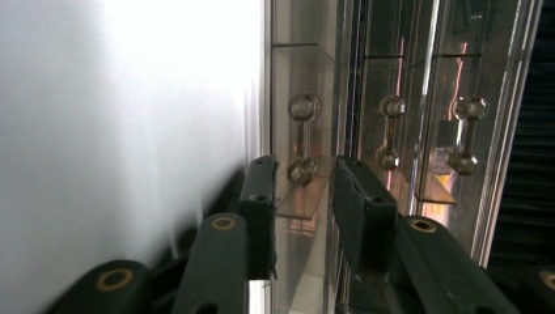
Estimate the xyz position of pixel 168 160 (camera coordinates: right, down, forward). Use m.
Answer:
(-0.023, 0.000, 0.061)

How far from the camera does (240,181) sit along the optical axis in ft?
0.28

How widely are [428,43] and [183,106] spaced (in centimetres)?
11.6

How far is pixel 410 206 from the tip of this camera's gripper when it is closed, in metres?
0.06

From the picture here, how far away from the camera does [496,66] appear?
12.2 centimetres

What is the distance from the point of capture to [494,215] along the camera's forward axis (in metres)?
0.13

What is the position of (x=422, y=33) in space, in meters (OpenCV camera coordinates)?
(0.065, -0.056, 0.127)

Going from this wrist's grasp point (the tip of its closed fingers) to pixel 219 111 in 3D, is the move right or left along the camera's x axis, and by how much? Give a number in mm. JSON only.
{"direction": "left", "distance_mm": 25}

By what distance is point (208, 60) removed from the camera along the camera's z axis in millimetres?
73

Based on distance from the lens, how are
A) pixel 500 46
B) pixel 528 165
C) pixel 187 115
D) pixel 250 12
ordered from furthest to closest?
pixel 528 165, pixel 500 46, pixel 250 12, pixel 187 115

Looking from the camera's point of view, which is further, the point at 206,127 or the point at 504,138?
the point at 504,138

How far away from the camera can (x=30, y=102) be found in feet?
0.11

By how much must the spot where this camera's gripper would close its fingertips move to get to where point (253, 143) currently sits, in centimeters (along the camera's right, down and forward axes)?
(-1.7, -1.3, -1.9)

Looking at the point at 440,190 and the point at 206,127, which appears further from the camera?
the point at 440,190

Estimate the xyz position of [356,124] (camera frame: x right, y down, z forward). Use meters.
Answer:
(0.039, -0.016, 0.140)

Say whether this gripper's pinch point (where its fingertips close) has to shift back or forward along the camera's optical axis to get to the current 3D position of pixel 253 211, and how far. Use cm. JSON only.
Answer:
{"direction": "back", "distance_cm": 4.4}

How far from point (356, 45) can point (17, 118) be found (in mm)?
130

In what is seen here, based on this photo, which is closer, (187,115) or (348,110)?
(187,115)

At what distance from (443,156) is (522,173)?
1989 millimetres

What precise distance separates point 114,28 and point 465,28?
13.7 centimetres

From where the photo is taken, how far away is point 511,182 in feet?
5.37

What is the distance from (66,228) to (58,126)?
1.5 centimetres

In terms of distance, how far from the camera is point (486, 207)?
134 millimetres

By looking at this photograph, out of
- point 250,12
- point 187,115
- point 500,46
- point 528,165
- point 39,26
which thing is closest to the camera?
point 39,26

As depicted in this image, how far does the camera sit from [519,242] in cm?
168.7

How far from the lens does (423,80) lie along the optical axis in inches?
5.12

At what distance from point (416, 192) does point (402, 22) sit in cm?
8.0
